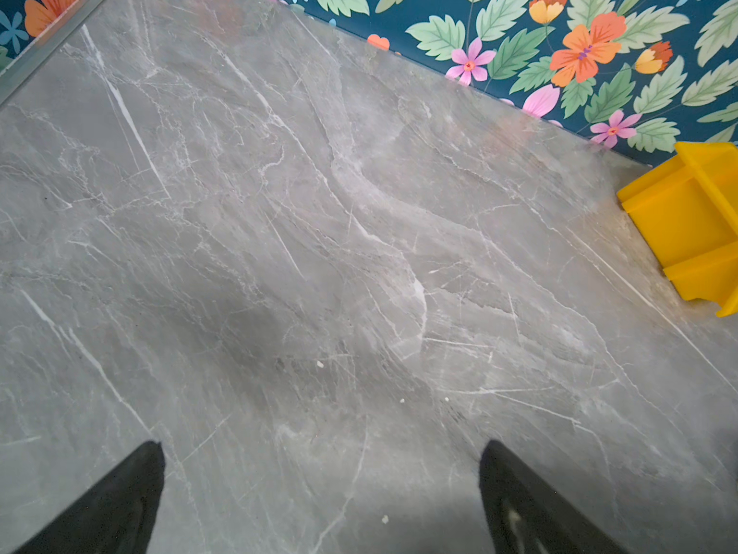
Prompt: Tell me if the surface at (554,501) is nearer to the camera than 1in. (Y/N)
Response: N

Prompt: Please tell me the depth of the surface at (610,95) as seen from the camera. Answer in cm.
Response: 49.8

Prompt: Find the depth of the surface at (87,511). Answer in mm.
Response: 59

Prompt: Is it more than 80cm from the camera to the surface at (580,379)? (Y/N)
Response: N

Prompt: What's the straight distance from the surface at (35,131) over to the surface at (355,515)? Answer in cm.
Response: 37.0

